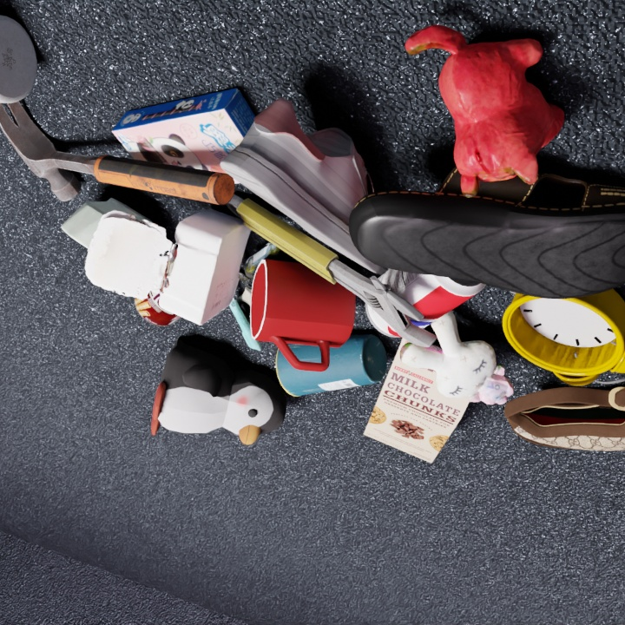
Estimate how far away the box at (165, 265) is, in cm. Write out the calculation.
Edges: (85, 267), (240, 267)
Real span ≈ 16.5 cm
Apparent span = 240 - 85 = 155 px
Focal length ≈ 800 px
Depth = focal length × real span / apparent span = 800 × 16.5 / 155 = 85.2 cm
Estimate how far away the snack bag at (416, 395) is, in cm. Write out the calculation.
Edges: (407, 344), (368, 437)
Real span ≈ 12.0 cm
Apparent span = √((407 - 368)² + (437 - 344)²) = 101 px
Depth = focal length × real span / apparent span = 800 × 12.0 / 101 = 95.0 cm
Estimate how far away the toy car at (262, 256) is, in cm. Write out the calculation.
Edges: (244, 272), (275, 245)
Real span ≈ 4.6 cm
Apparent span = √((275 - 244)² + (272 - 245)²) = 41 px
Depth = focal length × real span / apparent span = 800 × 4.6 / 41 = 89.8 cm
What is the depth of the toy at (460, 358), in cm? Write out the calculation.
Edges: (430, 325), (512, 396)
Real span ≈ 11.4 cm
Apparent span = √((512 - 430)² + (396 - 325)²) = 108 px
Depth = focal length × real span / apparent span = 800 × 11.4 / 108 = 84.4 cm
